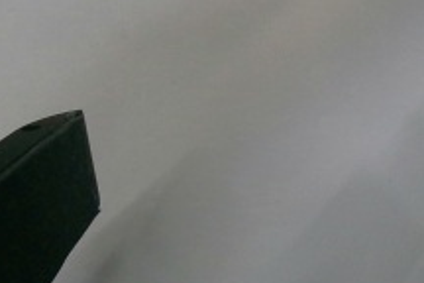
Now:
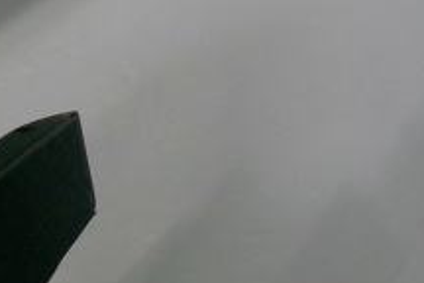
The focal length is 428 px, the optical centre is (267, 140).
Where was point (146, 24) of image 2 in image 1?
out of view
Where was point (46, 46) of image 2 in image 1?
out of view
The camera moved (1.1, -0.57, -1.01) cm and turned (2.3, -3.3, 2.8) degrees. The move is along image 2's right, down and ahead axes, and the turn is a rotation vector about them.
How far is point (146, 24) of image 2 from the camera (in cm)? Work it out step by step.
In image 1: out of view, so can't triangulate
Estimated depth ≈ 16.5 cm
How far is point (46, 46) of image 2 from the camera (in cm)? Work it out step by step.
In image 1: out of view, so can't triangulate
Estimated depth ≈ 16.3 cm
